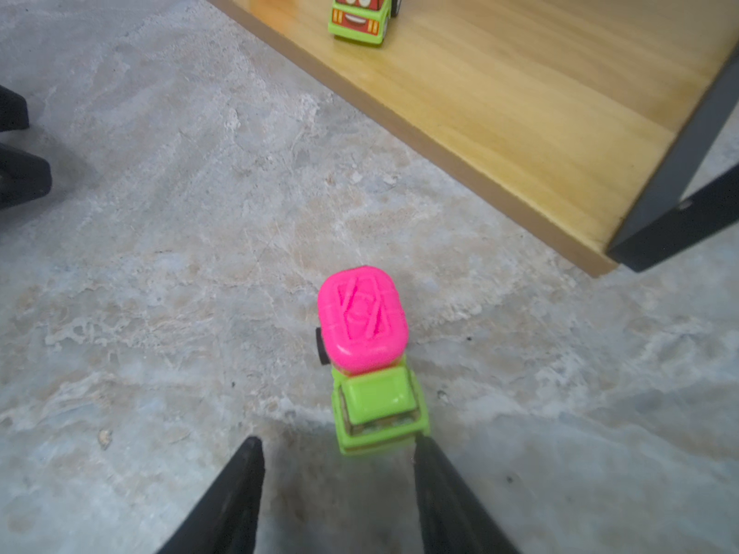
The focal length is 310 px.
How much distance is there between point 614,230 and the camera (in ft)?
0.443

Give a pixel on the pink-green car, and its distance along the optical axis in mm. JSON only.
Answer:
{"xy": [369, 365], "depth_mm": 86}

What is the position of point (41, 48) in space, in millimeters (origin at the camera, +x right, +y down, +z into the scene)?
(-204, -134, 173)

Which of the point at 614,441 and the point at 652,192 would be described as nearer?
the point at 614,441

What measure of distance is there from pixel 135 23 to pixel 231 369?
0.728 ft

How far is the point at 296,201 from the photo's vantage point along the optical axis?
14.3 centimetres

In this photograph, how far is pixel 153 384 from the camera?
0.109 m

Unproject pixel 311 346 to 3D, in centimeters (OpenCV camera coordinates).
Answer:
(-2.3, 2.5, 11.9)

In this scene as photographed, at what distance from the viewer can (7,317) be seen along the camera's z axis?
11.3cm

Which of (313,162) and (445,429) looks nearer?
(445,429)

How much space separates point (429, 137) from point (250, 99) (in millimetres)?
100

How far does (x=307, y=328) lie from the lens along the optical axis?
122 mm

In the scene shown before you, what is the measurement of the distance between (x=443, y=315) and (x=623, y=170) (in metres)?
0.100

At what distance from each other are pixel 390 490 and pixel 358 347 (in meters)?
0.052

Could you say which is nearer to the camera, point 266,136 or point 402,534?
point 402,534

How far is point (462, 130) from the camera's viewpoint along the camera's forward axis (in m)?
0.151

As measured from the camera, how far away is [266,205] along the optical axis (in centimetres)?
14.1

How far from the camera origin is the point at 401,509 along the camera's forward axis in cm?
10.2
